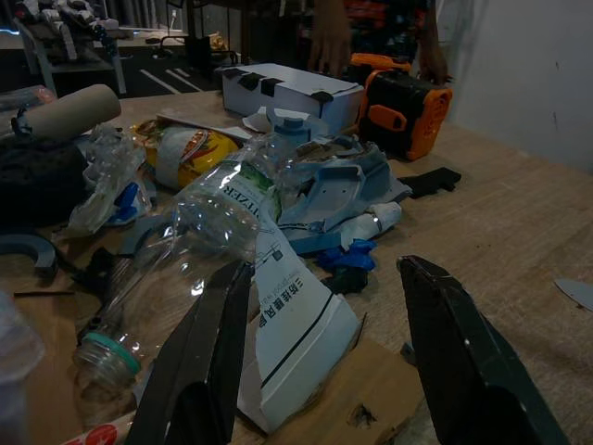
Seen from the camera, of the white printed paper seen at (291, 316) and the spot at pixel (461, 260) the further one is the spot at pixel (461, 260).
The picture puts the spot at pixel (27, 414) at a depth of 15.2cm.
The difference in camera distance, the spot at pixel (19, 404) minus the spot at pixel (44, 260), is -7.0cm.
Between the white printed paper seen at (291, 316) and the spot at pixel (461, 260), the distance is 16.0cm.
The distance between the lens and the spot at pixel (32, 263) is 22.9cm.
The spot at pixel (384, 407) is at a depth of 16.8cm.
